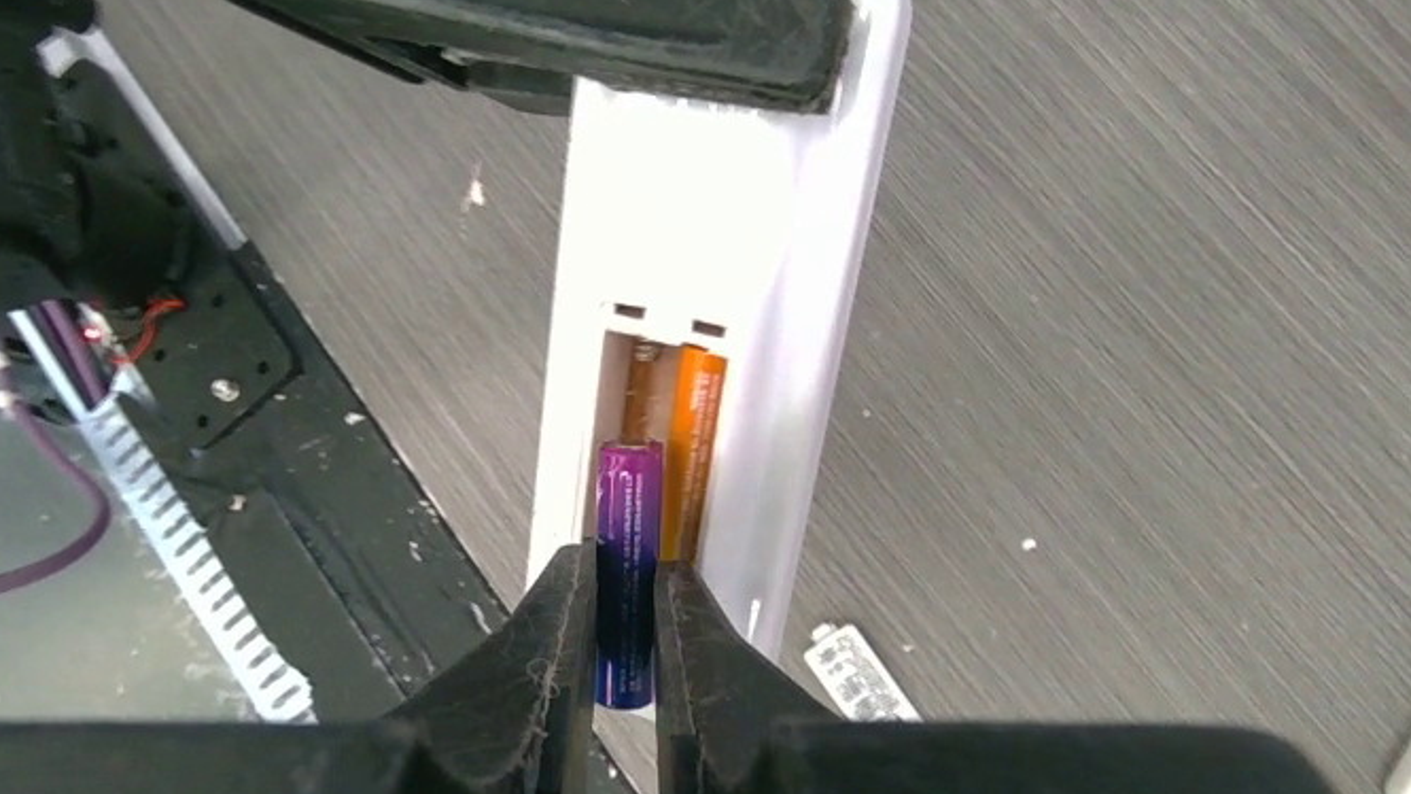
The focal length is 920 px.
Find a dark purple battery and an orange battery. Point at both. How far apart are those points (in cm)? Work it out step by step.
Dark purple battery: at (629, 470), depth ≈ 14.2 cm
Orange battery: at (703, 368), depth ≈ 14.8 cm
Offset across the image ≈ 2.0 cm
Depth offset = 14.8 − 14.2 = 0.6 cm
Distance = √(offset across the image² + depth offset²) = √(2.0² + 0.6²) = 2.1 cm
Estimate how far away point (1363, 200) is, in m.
0.335
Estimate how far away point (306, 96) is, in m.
0.431
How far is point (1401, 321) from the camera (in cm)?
33.2
